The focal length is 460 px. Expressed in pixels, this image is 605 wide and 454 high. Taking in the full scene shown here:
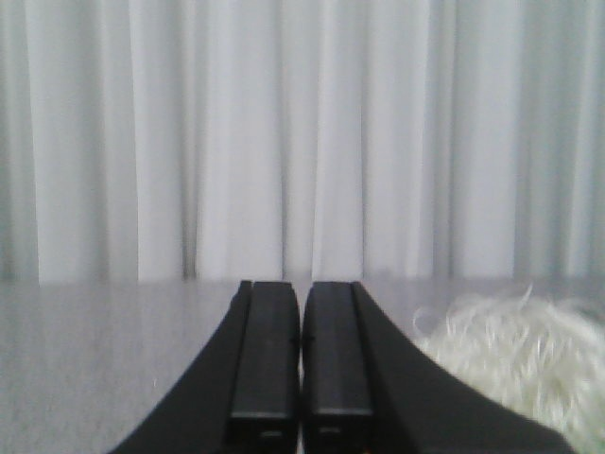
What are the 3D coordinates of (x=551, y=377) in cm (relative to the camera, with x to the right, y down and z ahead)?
(15.8, 11.0, 29.8)

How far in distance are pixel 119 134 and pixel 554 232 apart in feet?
2.332

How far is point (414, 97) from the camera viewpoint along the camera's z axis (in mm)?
707

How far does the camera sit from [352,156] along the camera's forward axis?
71.8 cm

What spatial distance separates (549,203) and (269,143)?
463 millimetres

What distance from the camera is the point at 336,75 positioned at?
2.283ft

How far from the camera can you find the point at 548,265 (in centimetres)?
76.2

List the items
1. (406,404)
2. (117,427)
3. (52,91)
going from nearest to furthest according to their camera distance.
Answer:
(406,404) → (117,427) → (52,91)

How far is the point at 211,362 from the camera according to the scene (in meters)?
0.081

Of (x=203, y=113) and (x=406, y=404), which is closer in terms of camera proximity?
(x=406, y=404)

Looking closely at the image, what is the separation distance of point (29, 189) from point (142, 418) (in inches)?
20.23

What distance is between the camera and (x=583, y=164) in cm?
72.7

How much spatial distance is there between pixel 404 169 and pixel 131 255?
454mm

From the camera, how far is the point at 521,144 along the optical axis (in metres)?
0.732

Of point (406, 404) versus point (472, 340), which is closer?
point (406, 404)

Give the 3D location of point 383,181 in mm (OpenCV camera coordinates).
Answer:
(128, -40, 742)

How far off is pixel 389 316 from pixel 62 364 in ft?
1.148

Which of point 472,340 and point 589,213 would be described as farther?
point 589,213

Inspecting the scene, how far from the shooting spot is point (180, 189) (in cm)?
73.9

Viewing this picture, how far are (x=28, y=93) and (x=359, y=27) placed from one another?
1.652 ft

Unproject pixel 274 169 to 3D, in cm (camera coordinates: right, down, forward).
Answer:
(-4.5, -5.6, 72.0)

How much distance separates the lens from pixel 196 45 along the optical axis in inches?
27.87

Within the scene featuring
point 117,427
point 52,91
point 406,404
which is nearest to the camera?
point 406,404
